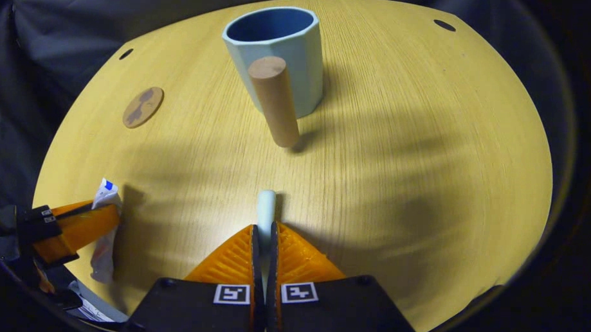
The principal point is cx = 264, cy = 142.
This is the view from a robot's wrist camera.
<question>Find the pale grey cup in the camera frame (x right, y down, z forward) and report its coordinates in cm.</question>
<answer>(1.2, -12.6, 18.0)</answer>
<question>in camera coordinates (x right, y down, z forward), what is the position of the wood-tipped handle? use cm.</question>
<answer>(0.2, -4.5, 10.5)</answer>
